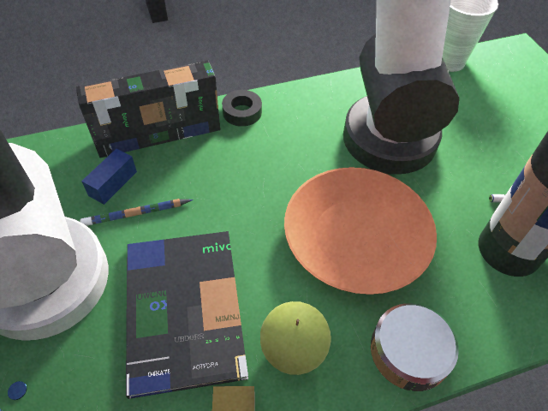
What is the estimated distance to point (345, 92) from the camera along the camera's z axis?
2.552 feet

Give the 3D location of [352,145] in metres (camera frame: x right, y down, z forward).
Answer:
(0.108, -0.083, 0.682)

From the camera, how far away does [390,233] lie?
2.027 ft

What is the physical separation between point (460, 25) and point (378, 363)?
51.8cm

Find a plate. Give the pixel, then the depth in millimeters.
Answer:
(360, 230), 619 millimeters

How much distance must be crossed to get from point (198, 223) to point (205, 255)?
0.06 meters

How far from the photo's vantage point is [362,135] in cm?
67.4

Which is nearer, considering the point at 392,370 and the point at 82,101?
the point at 392,370

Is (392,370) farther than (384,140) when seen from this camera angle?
No

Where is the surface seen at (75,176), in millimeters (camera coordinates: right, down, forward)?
(-267, -39, 667)

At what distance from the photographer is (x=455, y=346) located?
501mm

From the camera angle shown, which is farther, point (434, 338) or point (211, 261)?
point (211, 261)

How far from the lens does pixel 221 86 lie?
2164 millimetres

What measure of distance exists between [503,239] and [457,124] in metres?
0.24

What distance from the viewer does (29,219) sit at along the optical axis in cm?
43.1

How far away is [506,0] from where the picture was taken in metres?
2.61

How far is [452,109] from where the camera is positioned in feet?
1.97

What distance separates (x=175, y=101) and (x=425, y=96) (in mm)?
317
